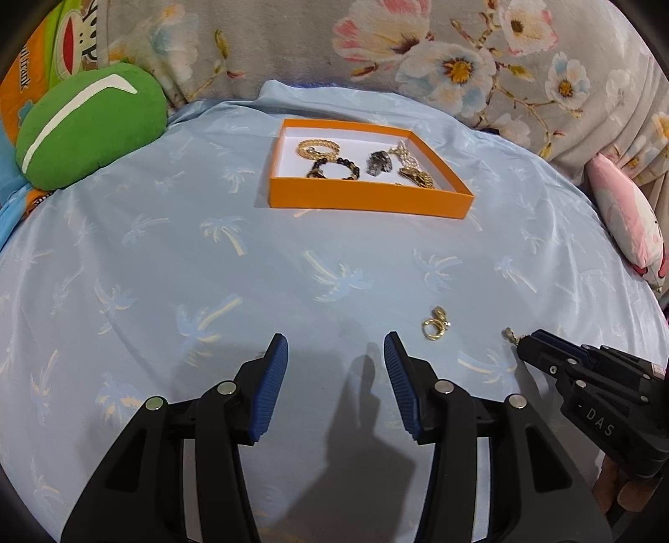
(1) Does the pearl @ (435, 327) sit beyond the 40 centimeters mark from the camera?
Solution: No
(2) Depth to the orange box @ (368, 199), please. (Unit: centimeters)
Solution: 22.8 centimeters
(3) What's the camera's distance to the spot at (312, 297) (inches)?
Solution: 6.4 inches
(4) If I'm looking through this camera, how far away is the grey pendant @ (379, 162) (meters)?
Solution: 0.303 meters
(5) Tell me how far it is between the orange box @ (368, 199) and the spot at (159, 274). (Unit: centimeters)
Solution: 18.6 centimeters
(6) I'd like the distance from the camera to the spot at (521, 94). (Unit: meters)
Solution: 0.366 meters
